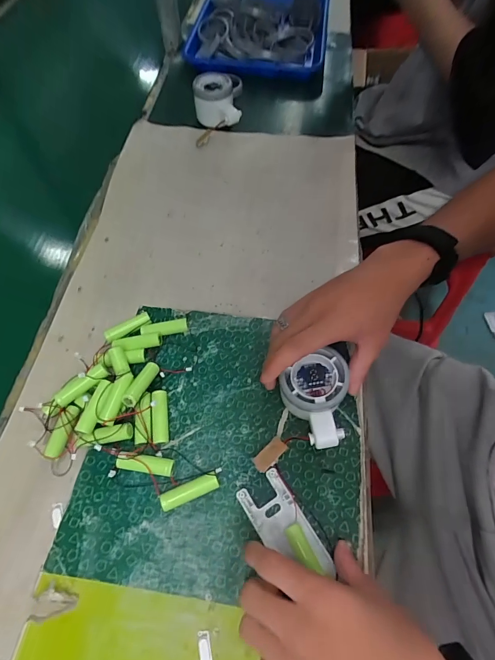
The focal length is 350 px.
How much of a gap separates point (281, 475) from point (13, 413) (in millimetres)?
260

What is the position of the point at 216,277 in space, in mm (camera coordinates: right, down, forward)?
(-36, -61, 413)

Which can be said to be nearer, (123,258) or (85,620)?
(85,620)

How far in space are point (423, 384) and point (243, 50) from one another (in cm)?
60.9

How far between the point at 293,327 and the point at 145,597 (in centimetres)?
24.0

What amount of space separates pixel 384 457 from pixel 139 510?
0.370 metres

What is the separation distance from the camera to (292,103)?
2.006 feet

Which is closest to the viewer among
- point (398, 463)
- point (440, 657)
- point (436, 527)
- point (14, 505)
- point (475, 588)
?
point (440, 657)

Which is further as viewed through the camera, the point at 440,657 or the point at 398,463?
the point at 398,463

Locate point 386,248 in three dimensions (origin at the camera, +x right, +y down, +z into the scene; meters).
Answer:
(0.129, -0.075, 0.322)

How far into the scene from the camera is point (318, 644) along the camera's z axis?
0.193 m

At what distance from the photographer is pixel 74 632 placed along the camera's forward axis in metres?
0.255

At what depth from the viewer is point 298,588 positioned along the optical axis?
8.54 inches

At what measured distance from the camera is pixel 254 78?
620mm

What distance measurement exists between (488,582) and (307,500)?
271 millimetres

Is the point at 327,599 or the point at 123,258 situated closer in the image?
the point at 327,599

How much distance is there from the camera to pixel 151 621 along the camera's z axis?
26.1cm

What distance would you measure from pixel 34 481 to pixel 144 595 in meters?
0.135

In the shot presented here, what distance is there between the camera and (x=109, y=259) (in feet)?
1.387

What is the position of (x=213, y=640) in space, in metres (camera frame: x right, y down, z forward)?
(-0.025, 0.225, 0.254)

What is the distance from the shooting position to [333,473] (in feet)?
0.999

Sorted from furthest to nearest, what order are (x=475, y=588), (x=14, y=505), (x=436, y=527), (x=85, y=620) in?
1. (x=436, y=527)
2. (x=475, y=588)
3. (x=14, y=505)
4. (x=85, y=620)

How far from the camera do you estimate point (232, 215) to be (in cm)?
45.3
